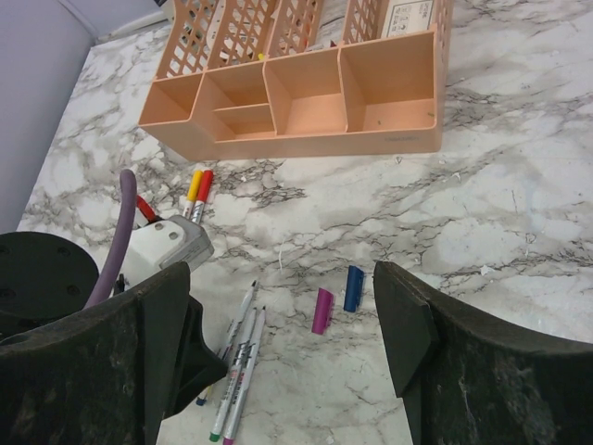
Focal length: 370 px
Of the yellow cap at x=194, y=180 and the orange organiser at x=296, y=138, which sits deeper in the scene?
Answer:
The more distant is the yellow cap.
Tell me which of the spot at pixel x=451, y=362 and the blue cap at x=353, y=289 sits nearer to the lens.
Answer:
The spot at pixel x=451, y=362, it seems.
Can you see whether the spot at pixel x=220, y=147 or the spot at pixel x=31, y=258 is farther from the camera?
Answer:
The farther one is the spot at pixel x=220, y=147.
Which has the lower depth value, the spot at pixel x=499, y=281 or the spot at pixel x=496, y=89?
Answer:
It's the spot at pixel x=499, y=281.
